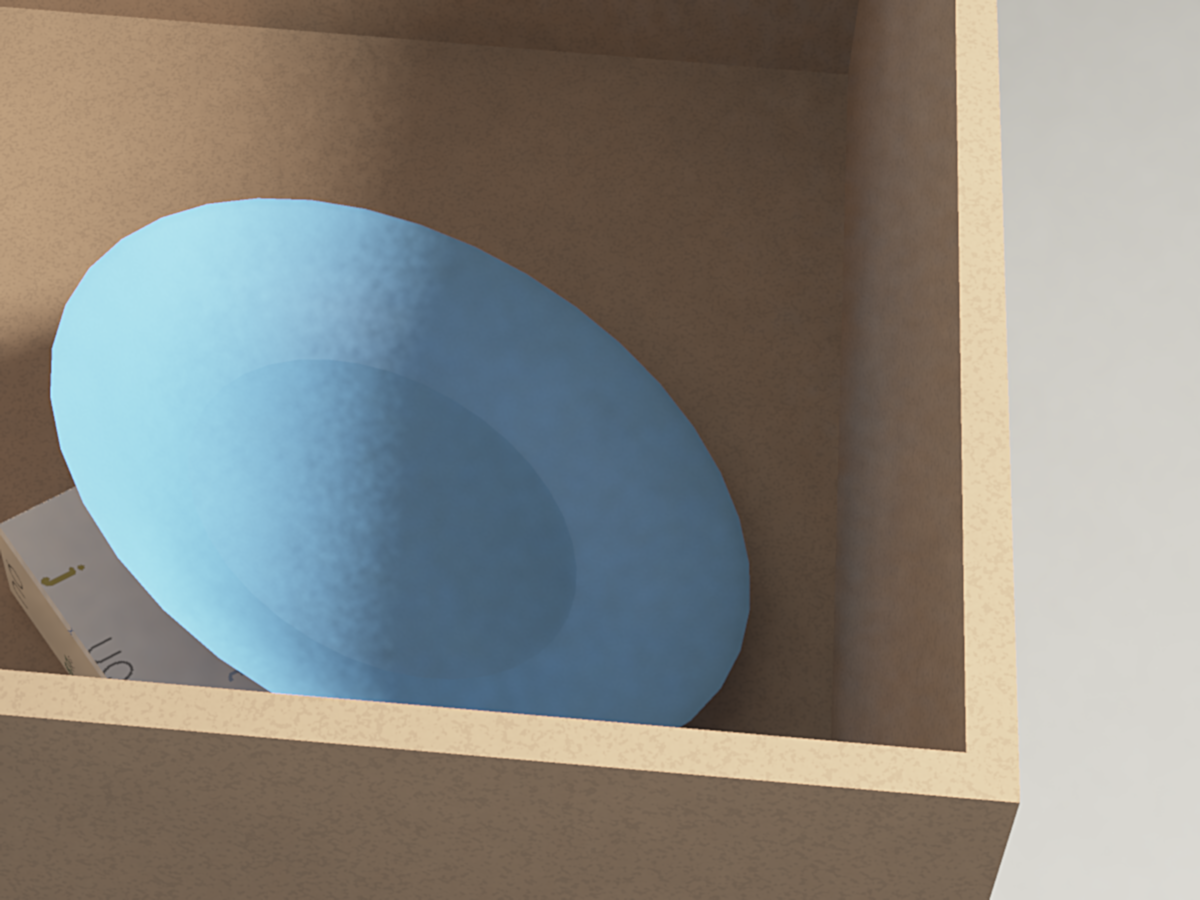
**Question:** delta depth the plate located at (x=395, y=470) vs the surface at (x=520, y=726)?
**Answer:** 26.5 centimetres.

**Question:** Let me know the depth of the surface at (x=566, y=156).
**Answer:** 75.5 centimetres.

**Question:** What's nearer the camera in this picture, the surface at (x=313, y=489) or the surface at (x=1173, y=115)?
**Answer:** The surface at (x=313, y=489).

**Question:** What's the z-distance of the surface at (x=330, y=655) from the camera?
**Answer:** 58.0 centimetres.

**Question:** Estimate the real-world distance between the plate located at (x=395, y=470) and the surface at (x=520, y=726).
**Answer:** 27.1 centimetres.

**Question:** Guess how far the surface at (x=613, y=717) is from the lens.
**Answer:** 59.0 centimetres.

